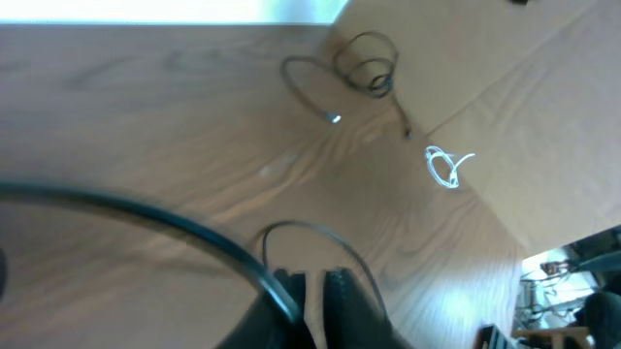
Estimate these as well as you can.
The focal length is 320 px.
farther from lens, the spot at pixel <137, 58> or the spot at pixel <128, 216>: the spot at pixel <137, 58>
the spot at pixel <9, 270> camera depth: 255 mm
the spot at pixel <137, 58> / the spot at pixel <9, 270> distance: 311 mm
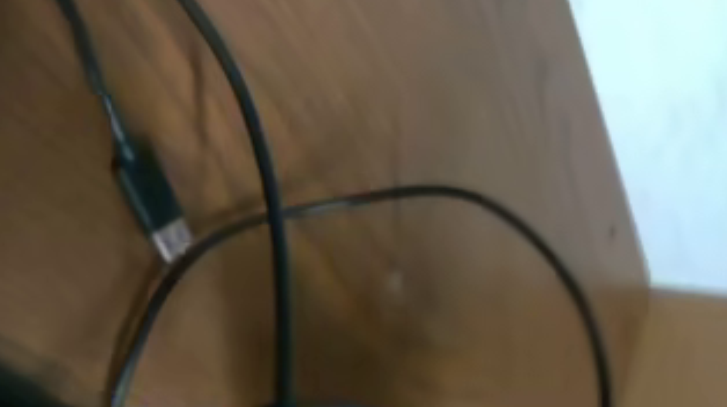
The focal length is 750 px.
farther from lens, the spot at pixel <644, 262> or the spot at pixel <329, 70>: the spot at pixel <644, 262>
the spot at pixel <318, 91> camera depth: 343 mm
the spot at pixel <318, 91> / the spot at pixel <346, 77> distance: 22 mm
